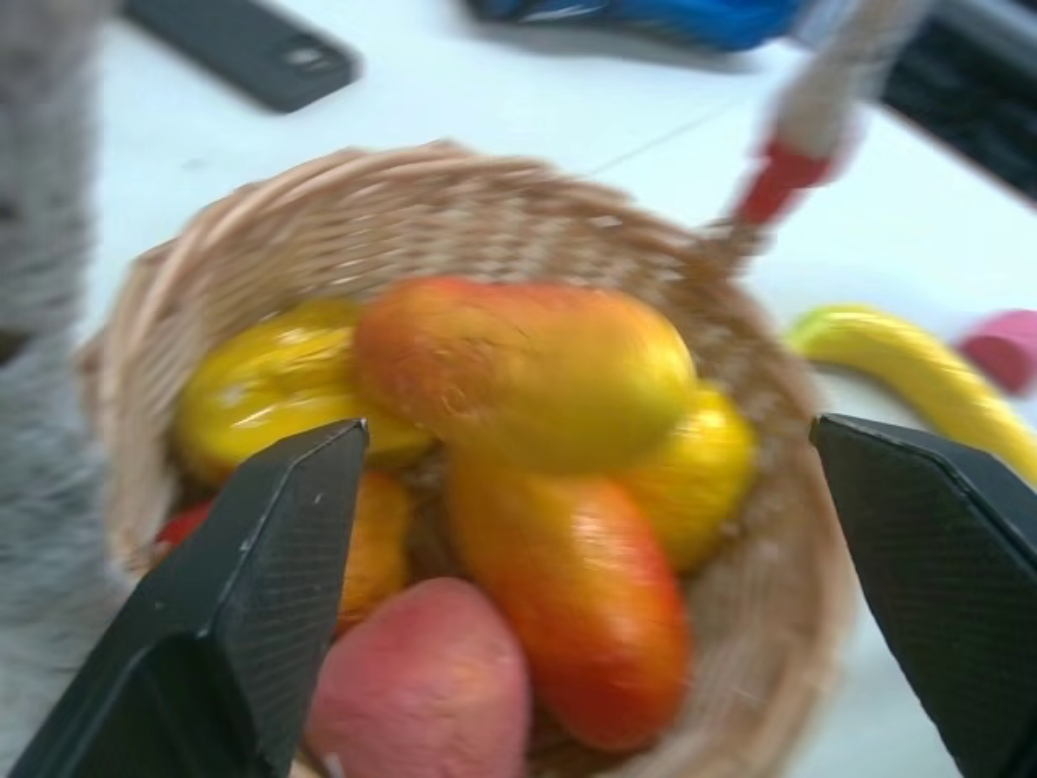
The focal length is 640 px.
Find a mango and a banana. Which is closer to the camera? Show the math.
Mango: at (563, 380), depth ~ 16.6 cm
Banana: at (862, 339), depth ~ 34.8 cm
Depths: 16.6 < 34.8
Closer to the camera: mango
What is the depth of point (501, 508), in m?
0.191
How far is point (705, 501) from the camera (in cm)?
20.6
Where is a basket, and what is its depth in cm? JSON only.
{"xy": [350, 222], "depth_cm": 21.1}
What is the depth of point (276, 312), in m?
0.215
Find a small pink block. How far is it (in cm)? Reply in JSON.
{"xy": [998, 347], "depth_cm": 36.7}
